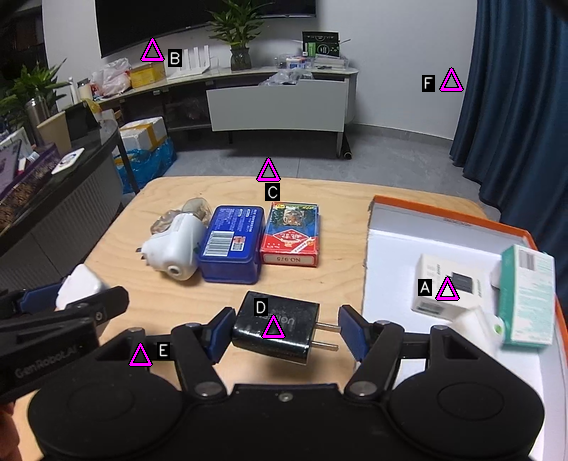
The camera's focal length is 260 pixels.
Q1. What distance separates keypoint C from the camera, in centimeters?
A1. 115cm

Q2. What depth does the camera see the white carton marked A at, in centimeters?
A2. 21cm

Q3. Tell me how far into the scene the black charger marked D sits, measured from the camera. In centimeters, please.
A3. 13cm

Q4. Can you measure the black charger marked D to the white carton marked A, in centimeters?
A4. 17cm

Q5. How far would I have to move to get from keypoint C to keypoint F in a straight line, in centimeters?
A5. 118cm

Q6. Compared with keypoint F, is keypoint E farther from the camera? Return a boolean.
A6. False

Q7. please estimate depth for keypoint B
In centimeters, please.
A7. 109cm

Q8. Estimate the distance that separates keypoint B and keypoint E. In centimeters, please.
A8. 178cm

